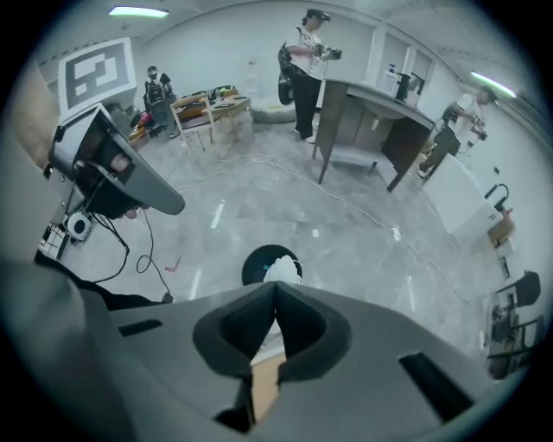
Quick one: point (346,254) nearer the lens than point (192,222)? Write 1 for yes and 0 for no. 1
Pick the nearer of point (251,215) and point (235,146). Point (251,215)
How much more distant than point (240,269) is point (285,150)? Roughly 65.8 centimetres
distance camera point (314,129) Roughly 170.5 centimetres
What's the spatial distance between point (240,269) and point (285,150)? Roughly 124.9 centimetres
